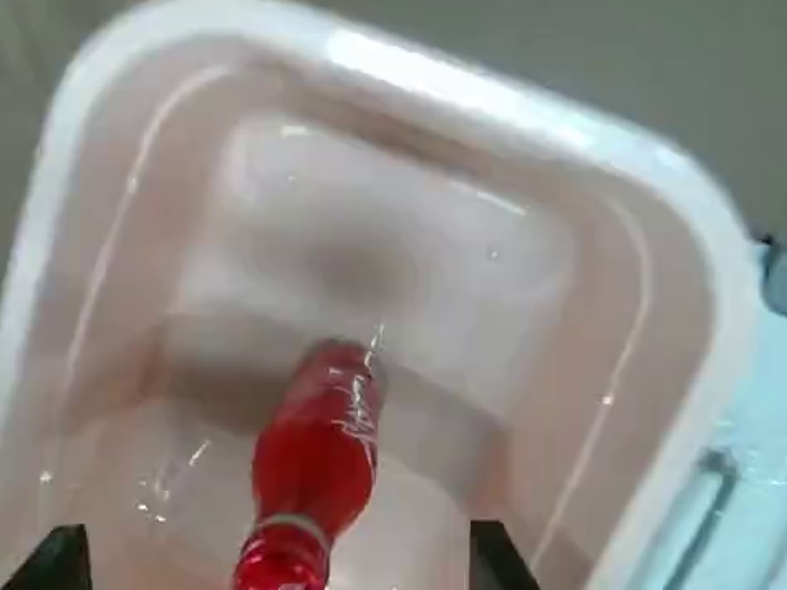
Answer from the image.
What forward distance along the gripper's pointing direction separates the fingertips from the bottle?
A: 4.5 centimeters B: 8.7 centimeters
B: 8.7 centimeters
